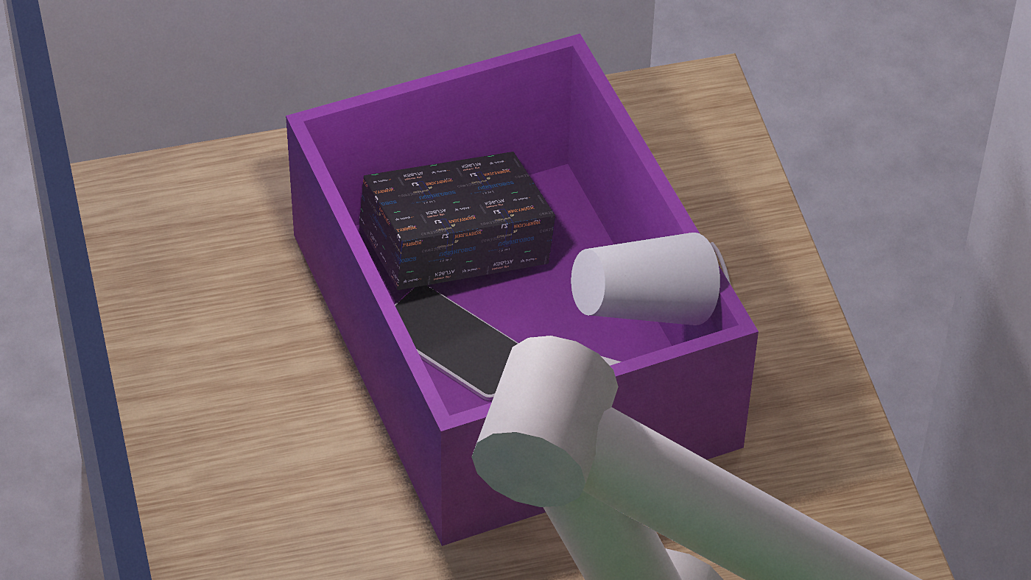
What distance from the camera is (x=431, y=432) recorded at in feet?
8.008

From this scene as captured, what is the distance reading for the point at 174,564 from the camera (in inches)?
99.07

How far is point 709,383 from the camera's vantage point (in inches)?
98.81

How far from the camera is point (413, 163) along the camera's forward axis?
274.1cm

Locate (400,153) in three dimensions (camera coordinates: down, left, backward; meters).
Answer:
(-0.132, 0.111, -2.723)

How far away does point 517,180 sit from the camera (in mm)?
2728

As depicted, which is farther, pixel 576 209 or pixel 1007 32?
pixel 1007 32

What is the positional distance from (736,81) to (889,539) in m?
0.588

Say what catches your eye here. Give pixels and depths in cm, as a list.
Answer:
- phone (455,340): 267.3 cm

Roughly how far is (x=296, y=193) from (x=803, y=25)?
5.689 feet

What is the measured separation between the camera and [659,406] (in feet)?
8.222

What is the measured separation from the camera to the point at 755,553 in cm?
222.6

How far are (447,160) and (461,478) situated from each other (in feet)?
1.353

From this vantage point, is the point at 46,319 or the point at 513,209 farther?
the point at 46,319

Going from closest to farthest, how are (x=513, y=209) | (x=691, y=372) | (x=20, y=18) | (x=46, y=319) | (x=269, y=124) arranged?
(x=20, y=18) → (x=691, y=372) → (x=513, y=209) → (x=269, y=124) → (x=46, y=319)

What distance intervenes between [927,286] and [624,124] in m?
1.396

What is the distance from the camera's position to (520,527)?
8.360 ft

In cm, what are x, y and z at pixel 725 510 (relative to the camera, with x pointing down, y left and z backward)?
(17.3, -16.4, -221.1)
